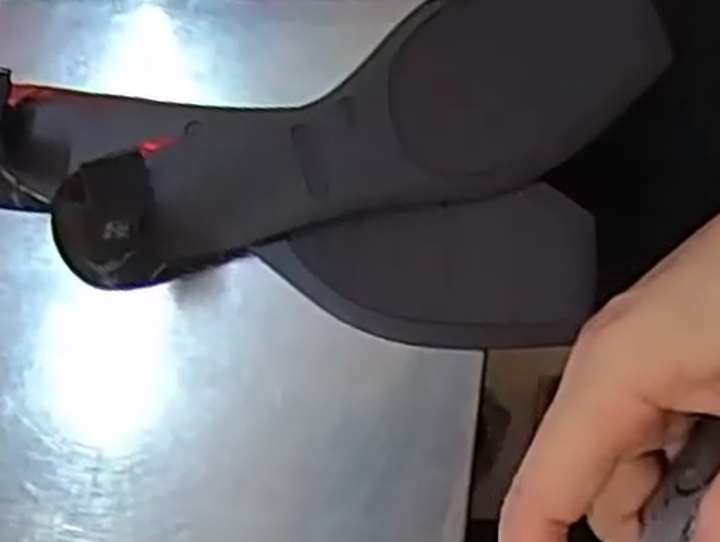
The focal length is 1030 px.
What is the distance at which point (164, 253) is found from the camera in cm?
34.5

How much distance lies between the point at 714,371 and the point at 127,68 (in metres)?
0.233

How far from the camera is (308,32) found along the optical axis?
379 millimetres

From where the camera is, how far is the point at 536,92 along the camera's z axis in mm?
366

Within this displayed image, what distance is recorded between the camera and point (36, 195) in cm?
36.0

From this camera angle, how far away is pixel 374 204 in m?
0.353

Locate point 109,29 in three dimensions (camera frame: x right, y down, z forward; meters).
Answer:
(-0.093, -0.090, 0.380)

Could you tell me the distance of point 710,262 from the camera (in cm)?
24.8

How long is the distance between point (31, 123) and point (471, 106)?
0.155 meters

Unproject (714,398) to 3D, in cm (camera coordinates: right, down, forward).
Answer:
(8.7, 3.1, 25.3)

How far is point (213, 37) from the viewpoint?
0.376 m

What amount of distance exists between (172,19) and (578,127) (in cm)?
15.3

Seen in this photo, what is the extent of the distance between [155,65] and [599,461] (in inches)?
8.45

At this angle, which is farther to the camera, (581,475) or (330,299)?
(330,299)

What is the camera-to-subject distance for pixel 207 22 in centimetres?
37.8

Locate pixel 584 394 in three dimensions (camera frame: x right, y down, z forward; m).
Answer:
(0.056, 0.031, 0.257)

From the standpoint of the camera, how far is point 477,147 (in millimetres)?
359

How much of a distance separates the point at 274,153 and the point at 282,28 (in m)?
0.057

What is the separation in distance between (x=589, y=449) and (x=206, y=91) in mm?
193

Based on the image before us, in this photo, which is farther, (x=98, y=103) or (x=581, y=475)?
(x=98, y=103)
